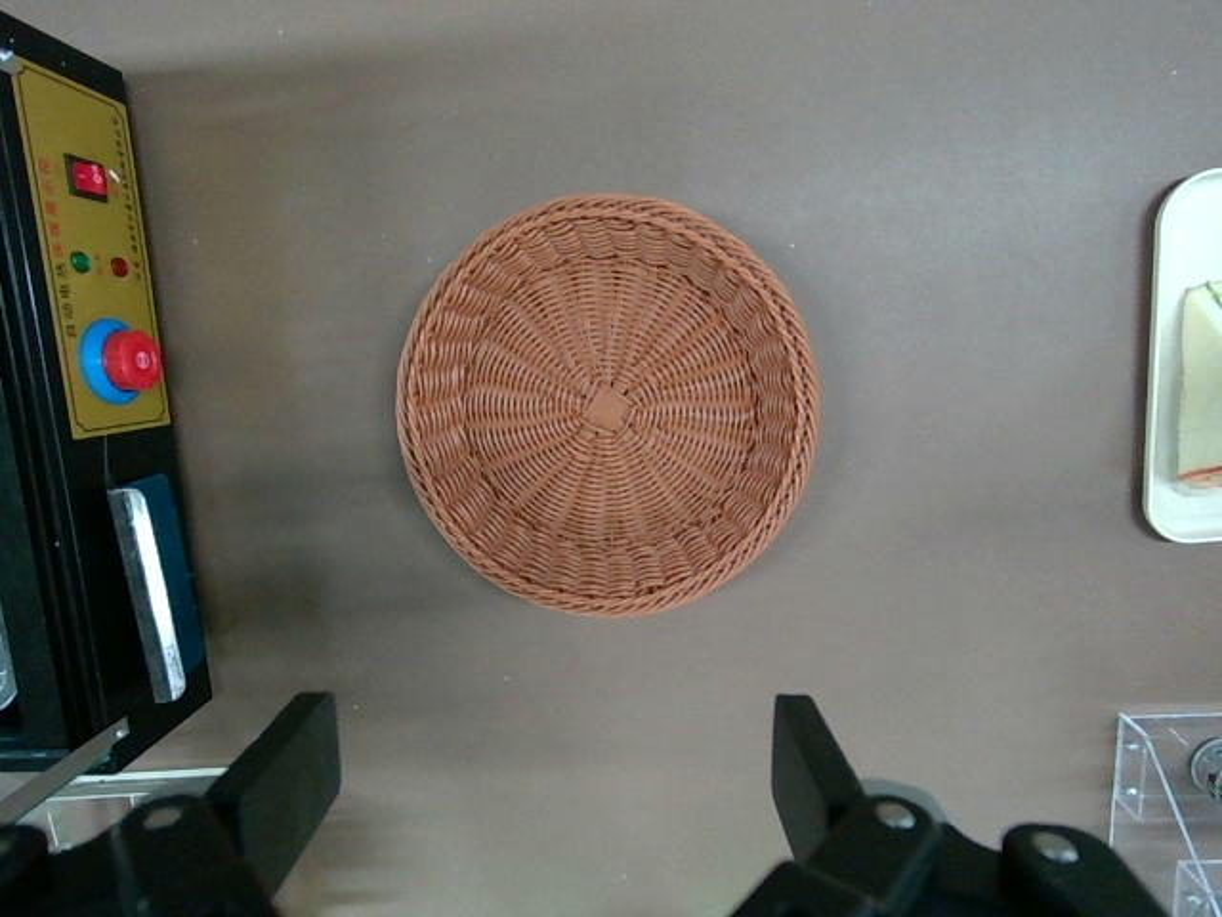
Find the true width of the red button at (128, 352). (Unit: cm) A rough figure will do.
4 centimetres

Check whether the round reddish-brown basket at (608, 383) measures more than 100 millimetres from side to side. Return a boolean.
True

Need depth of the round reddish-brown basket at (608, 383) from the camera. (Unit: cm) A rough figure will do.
55 centimetres

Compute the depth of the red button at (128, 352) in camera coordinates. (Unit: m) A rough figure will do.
0.50 metres

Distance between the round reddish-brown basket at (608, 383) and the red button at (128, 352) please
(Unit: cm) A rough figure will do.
33 centimetres

